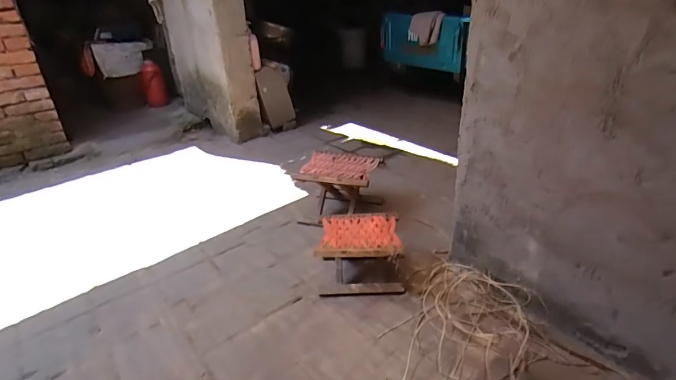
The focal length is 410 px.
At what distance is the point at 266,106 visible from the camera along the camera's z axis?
9.167 feet

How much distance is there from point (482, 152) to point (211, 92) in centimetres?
208.9

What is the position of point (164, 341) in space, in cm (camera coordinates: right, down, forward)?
(-52.6, 46.0, 124.8)

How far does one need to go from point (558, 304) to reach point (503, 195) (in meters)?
0.35

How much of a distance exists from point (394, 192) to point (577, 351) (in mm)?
974

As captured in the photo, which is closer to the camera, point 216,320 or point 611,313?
point 611,313

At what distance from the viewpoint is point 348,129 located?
2.85m

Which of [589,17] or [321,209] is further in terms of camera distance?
[321,209]

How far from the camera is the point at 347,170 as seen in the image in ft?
5.69

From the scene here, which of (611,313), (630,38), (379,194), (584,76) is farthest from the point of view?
(379,194)

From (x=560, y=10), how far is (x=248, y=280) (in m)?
1.24

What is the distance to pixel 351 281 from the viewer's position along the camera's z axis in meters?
1.45

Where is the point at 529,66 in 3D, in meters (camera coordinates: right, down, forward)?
(0.469, -0.301, 1.008)

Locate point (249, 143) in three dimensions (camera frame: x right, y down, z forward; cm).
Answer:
(-59.5, -31.2, 277.4)

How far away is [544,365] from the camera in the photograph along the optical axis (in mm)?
1132

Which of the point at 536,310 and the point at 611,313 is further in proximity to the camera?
the point at 536,310

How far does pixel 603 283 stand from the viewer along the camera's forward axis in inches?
42.49

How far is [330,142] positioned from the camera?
8.964 feet

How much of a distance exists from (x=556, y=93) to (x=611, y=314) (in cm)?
60.6

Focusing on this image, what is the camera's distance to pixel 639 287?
100.3cm

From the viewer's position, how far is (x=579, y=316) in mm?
1167

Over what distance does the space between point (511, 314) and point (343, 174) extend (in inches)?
31.49

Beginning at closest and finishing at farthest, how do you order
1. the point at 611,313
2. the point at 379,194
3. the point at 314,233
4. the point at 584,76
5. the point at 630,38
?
the point at 630,38, the point at 584,76, the point at 611,313, the point at 314,233, the point at 379,194
